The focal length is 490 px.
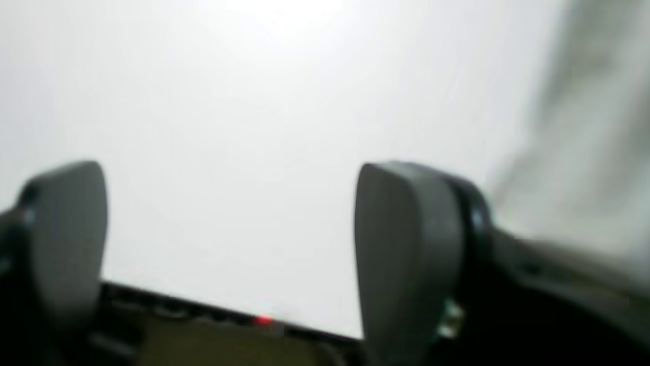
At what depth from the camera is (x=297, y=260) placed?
18.1cm

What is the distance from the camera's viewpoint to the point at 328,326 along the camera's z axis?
0.595ft

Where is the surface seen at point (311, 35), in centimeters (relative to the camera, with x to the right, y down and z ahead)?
(-0.6, -5.4, 18.6)

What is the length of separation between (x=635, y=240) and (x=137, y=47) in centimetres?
19.4

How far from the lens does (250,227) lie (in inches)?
7.04

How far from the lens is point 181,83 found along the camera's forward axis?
17.8cm

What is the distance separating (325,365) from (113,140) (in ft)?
2.763

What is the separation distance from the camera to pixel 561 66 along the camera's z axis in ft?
0.651

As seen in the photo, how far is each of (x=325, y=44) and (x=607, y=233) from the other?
0.122m

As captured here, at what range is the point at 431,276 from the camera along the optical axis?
0.078 m

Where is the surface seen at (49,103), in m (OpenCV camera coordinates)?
(-0.103, -0.030, 0.171)

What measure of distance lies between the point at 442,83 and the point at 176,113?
9.8 centimetres

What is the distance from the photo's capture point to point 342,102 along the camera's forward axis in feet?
0.612

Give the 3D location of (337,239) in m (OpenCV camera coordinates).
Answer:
(0.004, 0.021, 0.183)

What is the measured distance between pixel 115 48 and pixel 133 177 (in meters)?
0.049

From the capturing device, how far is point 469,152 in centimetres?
19.2

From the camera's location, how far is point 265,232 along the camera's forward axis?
17.9 centimetres
